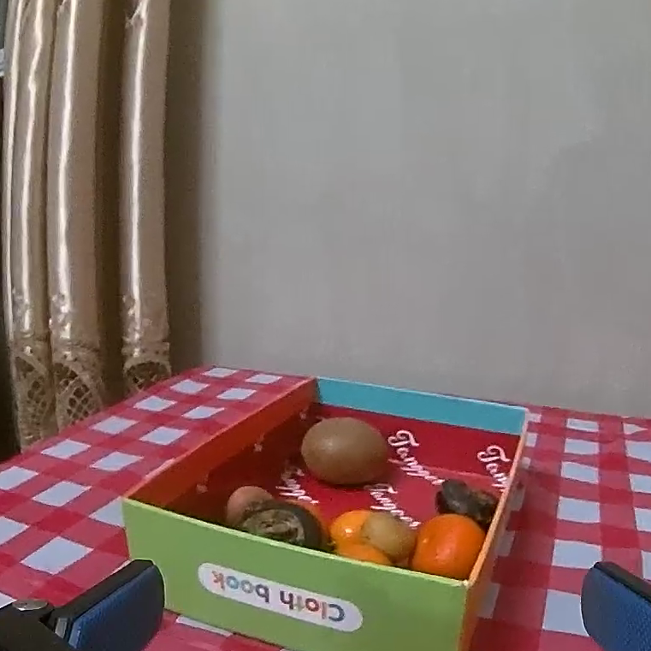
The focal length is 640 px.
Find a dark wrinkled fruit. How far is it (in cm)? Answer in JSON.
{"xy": [471, 503], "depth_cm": 34.5}
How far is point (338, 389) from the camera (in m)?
0.487
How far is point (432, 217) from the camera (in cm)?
66.7
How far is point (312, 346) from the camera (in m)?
0.749
